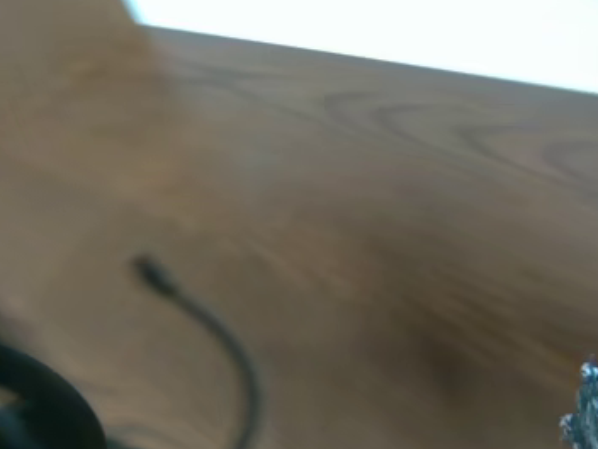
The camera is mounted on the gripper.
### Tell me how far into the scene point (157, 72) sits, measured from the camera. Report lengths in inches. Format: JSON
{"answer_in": 35.1}

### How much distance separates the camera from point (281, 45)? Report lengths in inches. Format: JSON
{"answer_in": 33.3}

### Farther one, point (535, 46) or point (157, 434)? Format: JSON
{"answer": "point (535, 46)"}

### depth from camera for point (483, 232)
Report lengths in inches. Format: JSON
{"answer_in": 20.3}

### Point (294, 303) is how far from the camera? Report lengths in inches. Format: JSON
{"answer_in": 20.5}

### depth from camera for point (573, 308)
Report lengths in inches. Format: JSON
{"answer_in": 17.4}

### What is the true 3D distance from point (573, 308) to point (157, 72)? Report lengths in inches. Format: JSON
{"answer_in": 27.9}

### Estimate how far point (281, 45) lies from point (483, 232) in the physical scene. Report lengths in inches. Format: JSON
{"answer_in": 18.8}

